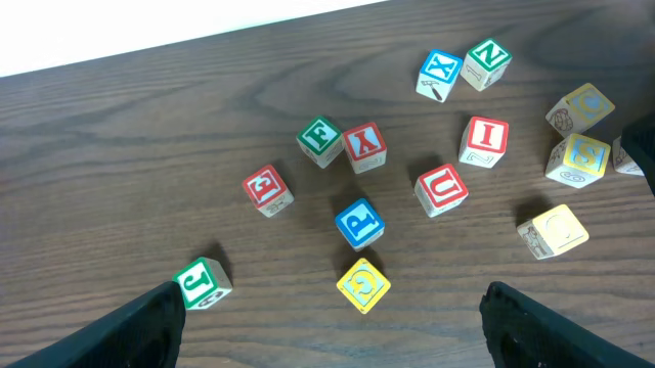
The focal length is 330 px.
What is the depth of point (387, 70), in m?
0.341
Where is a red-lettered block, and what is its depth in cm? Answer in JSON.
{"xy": [264, 187], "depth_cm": 28.1}
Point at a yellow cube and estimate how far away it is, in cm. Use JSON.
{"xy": [362, 284], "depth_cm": 24.6}
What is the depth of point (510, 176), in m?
0.291
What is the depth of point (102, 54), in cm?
39.2
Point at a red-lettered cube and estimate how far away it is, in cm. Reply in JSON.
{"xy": [364, 142], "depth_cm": 28.4}
